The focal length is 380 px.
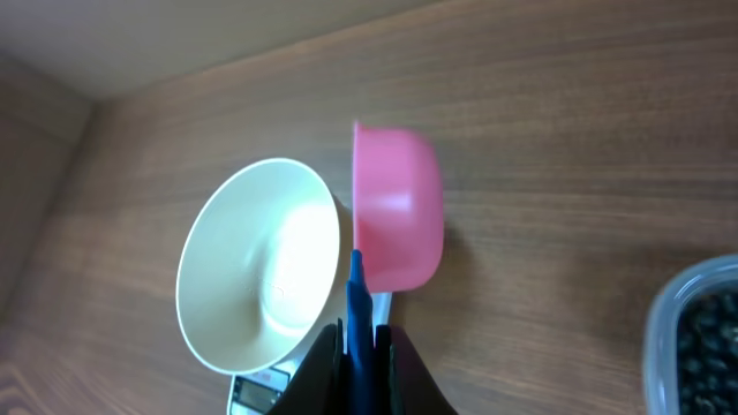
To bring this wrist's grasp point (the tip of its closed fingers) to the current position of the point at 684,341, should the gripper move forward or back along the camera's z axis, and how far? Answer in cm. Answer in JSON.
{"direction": "forward", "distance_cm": 9.3}

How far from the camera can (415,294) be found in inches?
12.58

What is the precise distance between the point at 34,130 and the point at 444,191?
0.90 m

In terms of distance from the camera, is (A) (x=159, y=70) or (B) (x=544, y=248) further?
(A) (x=159, y=70)

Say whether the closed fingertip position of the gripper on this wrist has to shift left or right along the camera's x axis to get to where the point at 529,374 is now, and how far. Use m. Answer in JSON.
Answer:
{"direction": "right", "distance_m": 0.115}

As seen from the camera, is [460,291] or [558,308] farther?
[460,291]

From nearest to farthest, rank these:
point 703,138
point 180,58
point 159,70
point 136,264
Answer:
1. point 703,138
2. point 136,264
3. point 180,58
4. point 159,70

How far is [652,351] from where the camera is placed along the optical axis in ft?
0.58

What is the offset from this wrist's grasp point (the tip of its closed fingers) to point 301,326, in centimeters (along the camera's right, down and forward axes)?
(-5.4, 6.8, 22.6)

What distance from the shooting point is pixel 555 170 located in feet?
0.97

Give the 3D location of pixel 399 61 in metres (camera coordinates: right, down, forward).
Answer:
(0.039, -0.164, 0.422)

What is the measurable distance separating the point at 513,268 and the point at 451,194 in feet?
0.28

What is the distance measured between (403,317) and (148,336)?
14.18 inches

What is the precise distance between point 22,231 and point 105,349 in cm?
44.6

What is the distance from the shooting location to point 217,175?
523 mm

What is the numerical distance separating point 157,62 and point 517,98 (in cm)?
62.5

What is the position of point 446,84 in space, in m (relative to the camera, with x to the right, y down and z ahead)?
(0.083, -0.124, 0.378)

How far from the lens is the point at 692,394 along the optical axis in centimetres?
18.1

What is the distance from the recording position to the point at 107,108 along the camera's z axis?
816 millimetres

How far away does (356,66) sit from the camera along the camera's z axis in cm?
45.6

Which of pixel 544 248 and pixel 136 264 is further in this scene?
pixel 136 264

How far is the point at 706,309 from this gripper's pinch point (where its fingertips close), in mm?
197

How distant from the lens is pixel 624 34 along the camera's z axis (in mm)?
306

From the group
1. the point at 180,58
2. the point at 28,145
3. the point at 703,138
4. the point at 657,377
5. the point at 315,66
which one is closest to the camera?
the point at 657,377

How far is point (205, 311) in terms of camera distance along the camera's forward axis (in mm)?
320

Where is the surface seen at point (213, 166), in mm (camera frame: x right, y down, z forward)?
(-217, -58, 536)

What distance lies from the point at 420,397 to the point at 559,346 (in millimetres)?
241
